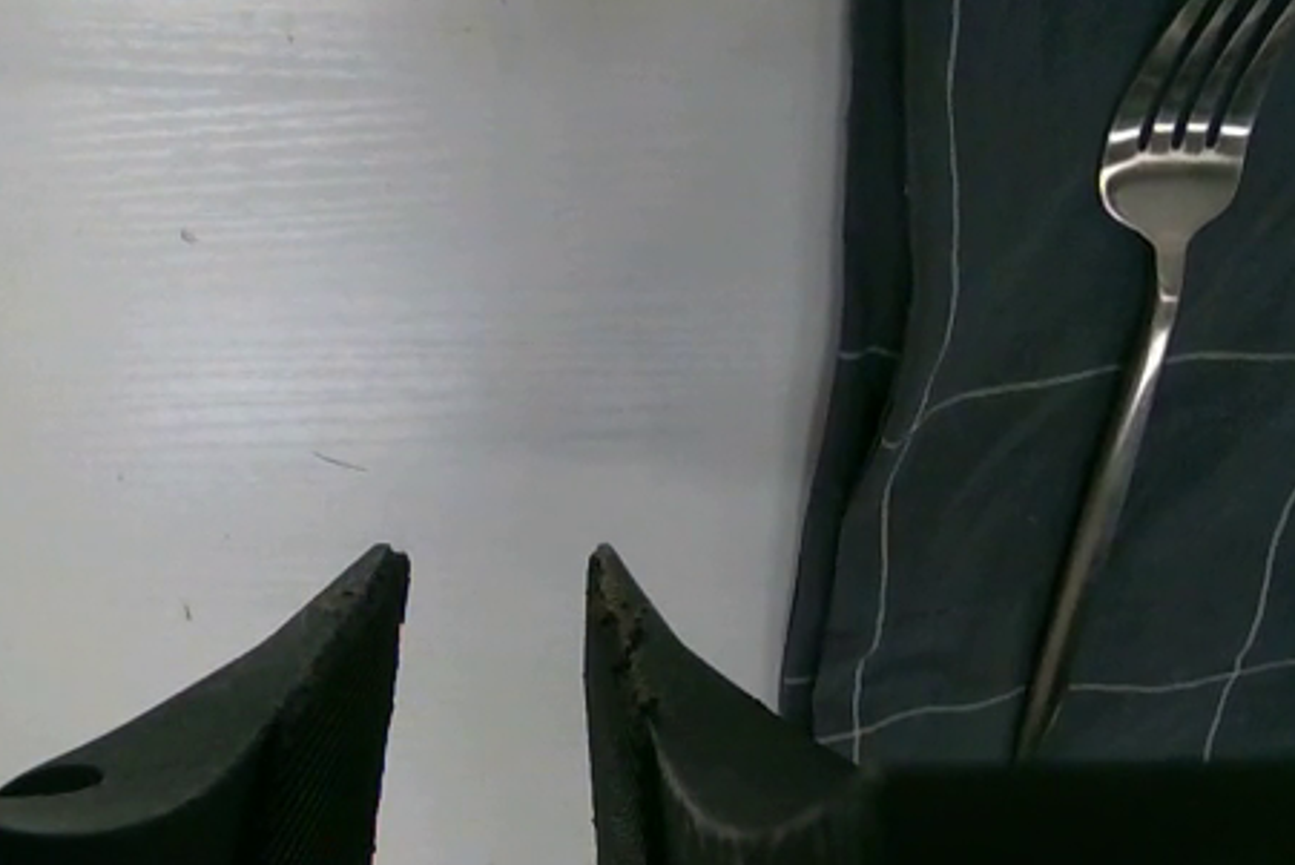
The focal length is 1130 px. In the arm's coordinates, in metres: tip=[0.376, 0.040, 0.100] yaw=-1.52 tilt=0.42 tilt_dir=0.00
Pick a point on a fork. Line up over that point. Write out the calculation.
Fork: pixel (1172, 168)
Where the gripper would land: (494, 325)
Offset right in the picture ≈ 0.126 m
Offset up in the picture ≈ 0.035 m
Picture right, in the arm's axes = (cos(yaw), sin(yaw)) = (cos(-1.52), sin(-1.52)) = (0.051, -0.999)
Picture up, in the arm's axes = (-sin(yaw), cos(yaw)) = (0.999, 0.051)
Move = offset right * picture right + offset up * picture up = 0.126 * (0.051, -0.999) + 0.035 * (0.999, 0.051) = (0.041, -0.124) m
Goal = tip + move = (0.376, 0.040) + (0.041, -0.124) = (0.417, -0.084) m
Length of the move = sqrt(0.041^2 + (-0.124)^2) = 0.131 m
Lined up before the move (within 0.02 m)? 0.131 >= 0.02, so no
